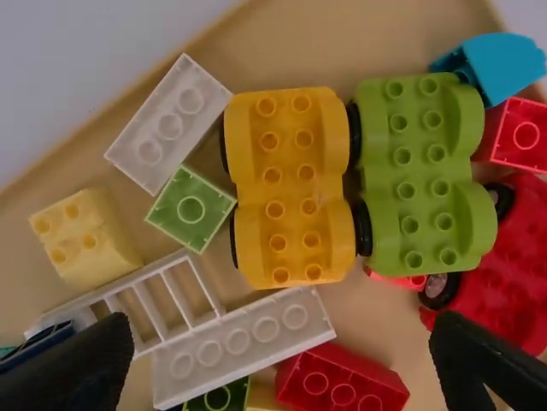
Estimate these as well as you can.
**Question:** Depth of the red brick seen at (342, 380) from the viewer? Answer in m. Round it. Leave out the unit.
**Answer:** 0.18

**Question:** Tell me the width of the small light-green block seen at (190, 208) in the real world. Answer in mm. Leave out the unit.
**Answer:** 33

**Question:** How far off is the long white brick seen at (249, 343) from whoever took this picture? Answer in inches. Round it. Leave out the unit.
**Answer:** 7

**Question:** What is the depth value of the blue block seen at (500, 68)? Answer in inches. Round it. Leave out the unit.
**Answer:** 6

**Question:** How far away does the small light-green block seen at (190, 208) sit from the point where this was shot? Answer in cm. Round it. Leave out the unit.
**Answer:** 16

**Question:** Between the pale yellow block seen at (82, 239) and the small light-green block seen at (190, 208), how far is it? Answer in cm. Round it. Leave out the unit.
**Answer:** 6

